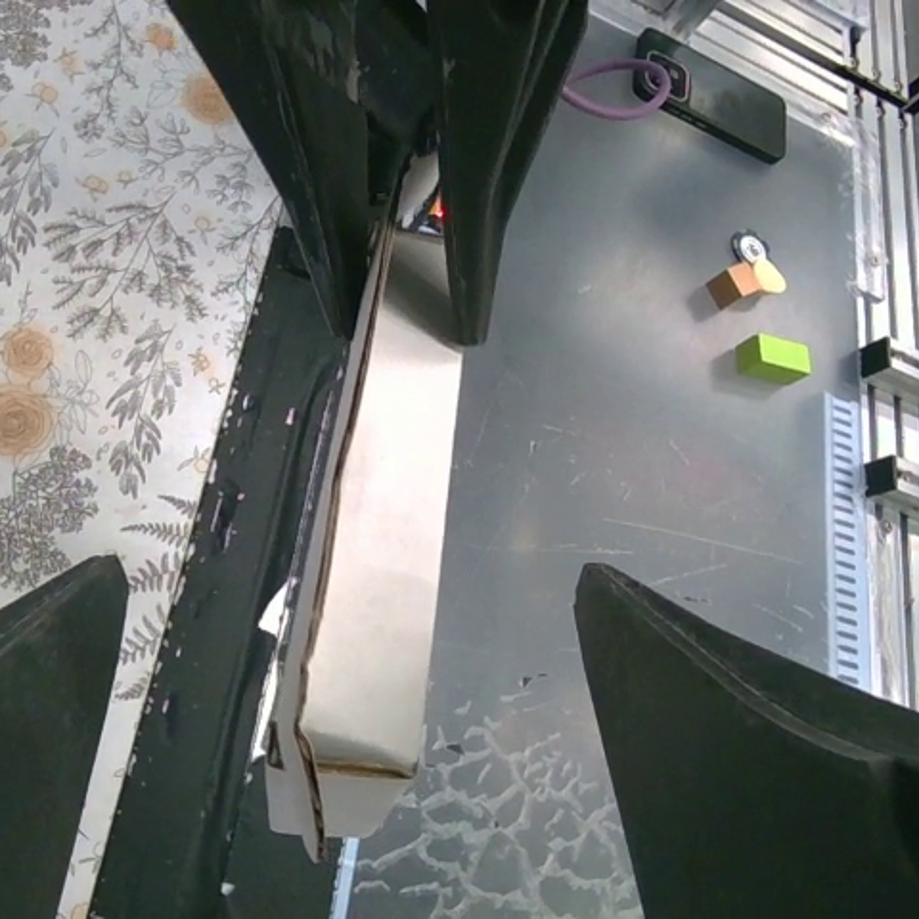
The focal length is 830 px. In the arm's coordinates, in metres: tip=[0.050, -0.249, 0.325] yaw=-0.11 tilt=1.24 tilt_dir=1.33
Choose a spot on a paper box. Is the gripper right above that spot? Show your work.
Paper box: pixel (393, 556)
Spot straight below the gripper: (353, 571)
Gap right in the picture ≈ 0.006 m
Gap up in the picture ≈ 0.003 m
Picture right, in the arm's axes = (cos(yaw), sin(yaw)) = (cos(-0.11), sin(-0.11)) = (0.994, -0.110)
Picture up, in the arm's axes = (-sin(yaw), cos(yaw)) = (0.110, 0.994)
Move = gap right × picture right + gap up × picture up = 0.006 × (0.994, -0.110) + 0.003 × (0.110, 0.994) = (0.006, 0.002) m
New position = tip + move = (0.050, -0.249) + (0.006, 0.002) = (0.056, -0.247) m
Length of the move = √(0.006² + 0.002²) = 0.006 m
Lined up (within 0.02 m)? 0.006 < 0.02, so yes
